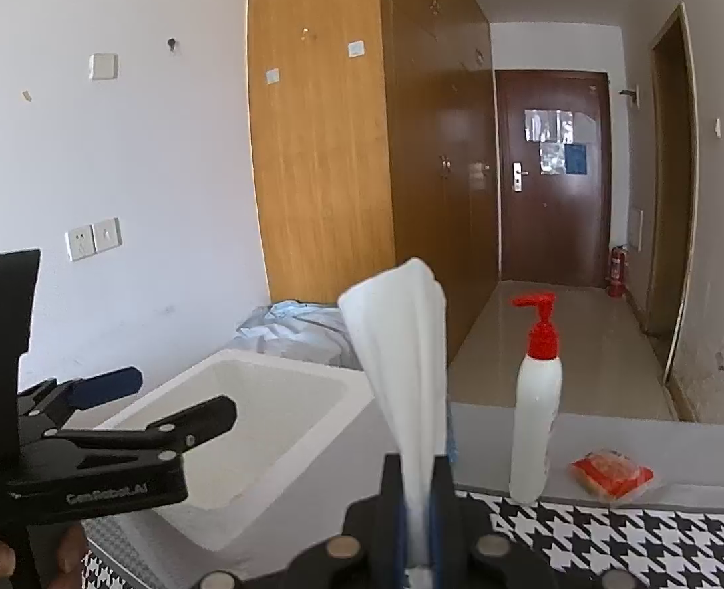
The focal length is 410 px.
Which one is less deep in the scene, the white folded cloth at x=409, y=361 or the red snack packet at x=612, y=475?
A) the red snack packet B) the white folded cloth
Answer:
B) the white folded cloth
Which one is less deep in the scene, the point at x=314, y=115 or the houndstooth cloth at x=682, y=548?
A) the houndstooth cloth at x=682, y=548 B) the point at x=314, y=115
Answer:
A) the houndstooth cloth at x=682, y=548
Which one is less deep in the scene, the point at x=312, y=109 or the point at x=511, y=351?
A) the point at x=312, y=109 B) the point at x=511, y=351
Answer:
A) the point at x=312, y=109
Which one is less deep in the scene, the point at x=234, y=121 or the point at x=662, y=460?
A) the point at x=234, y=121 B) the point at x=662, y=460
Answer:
B) the point at x=662, y=460
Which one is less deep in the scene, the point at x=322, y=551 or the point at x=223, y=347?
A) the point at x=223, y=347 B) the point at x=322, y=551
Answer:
B) the point at x=322, y=551
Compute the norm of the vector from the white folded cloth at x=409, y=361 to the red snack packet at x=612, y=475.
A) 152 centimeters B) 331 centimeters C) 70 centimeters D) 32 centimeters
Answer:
D) 32 centimeters
